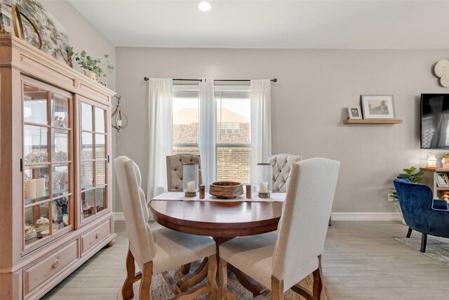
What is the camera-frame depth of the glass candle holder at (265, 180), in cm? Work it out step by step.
Edge pixels: (264, 162), (265, 198)
Actual size across the line of sight ≈ 31.3 cm
Apparent size = √((265 - 264)² + (198 - 162)²) = 36 px
Focal length ≈ 220 px
Distance = focal length · actual size / apparent size = 220 · 31.3 / 36 = 191.3 cm
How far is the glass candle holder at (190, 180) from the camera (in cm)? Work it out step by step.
Edge pixels: (190, 162), (190, 197)
Actual size across the line of sight ≈ 31.2 cm
Apparent size = 197 - 162 = 35 px
Distance = focal length · actual size / apparent size = 220 · 31.2 / 35 = 196.1 cm
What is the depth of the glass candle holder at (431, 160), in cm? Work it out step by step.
Edge pixels: (431, 152), (431, 167)
Actual size across the line of sight ≈ 23.3 cm
Apparent size = 167 - 152 = 15 px
Distance = focal length · actual size / apparent size = 220 · 23.3 / 15 = 341.7 cm
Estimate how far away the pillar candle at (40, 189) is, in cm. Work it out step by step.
Edge pixels: (40, 177), (41, 197)
Actual size across the line of sight ≈ 14.8 cm
Apparent size = √((41 - 40)² + (197 - 177)²) = 20 px
Distance = focal length · actual size / apparent size = 220 · 14.8 / 20 = 162.8 cm
